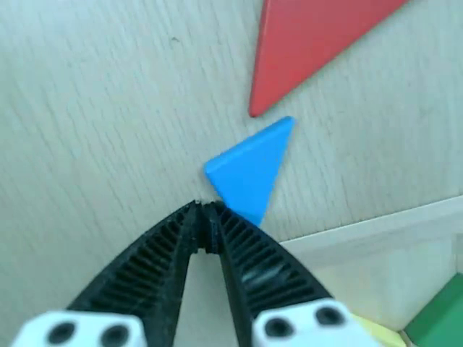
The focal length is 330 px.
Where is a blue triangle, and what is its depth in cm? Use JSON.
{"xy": [249, 170], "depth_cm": 11.4}
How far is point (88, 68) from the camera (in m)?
0.106
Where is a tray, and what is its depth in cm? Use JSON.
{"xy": [405, 217], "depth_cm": 12.5}
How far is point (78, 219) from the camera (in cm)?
12.3
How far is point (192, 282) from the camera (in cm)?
13.5
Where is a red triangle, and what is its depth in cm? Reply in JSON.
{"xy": [310, 43], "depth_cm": 10.2}
